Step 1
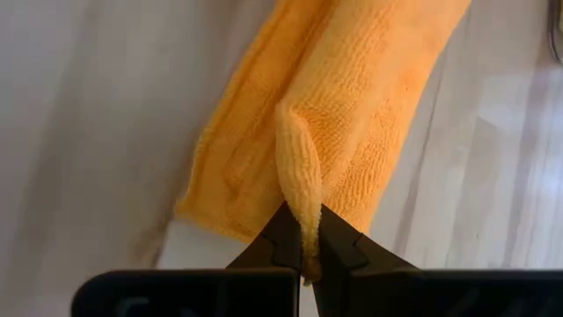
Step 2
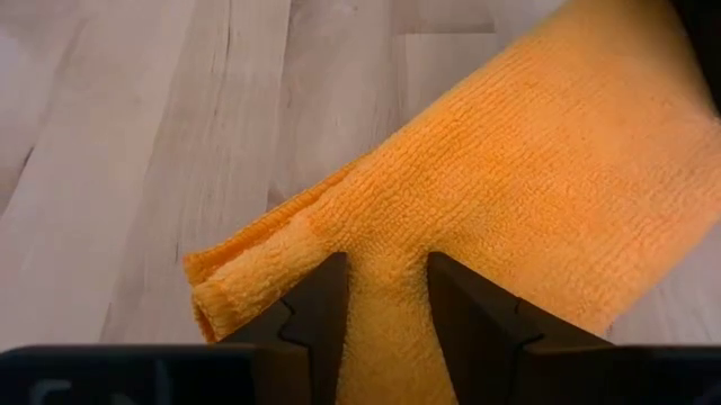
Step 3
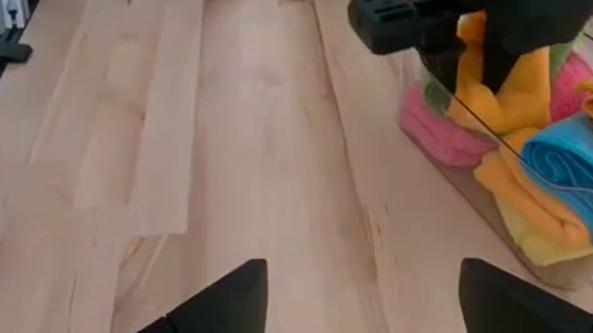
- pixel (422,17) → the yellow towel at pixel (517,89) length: 0.09 m
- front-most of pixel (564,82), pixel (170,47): pixel (564,82)
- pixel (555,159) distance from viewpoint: 0.29 m
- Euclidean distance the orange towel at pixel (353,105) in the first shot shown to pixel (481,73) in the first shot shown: 0.16 m
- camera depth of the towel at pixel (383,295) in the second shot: 0.11 m
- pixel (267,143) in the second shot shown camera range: 0.13 m
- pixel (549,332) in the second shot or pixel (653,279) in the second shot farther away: pixel (653,279) in the second shot
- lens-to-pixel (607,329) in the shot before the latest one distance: 0.11 m
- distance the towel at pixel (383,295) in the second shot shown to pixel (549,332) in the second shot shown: 0.05 m
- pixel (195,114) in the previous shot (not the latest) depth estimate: 0.14 m
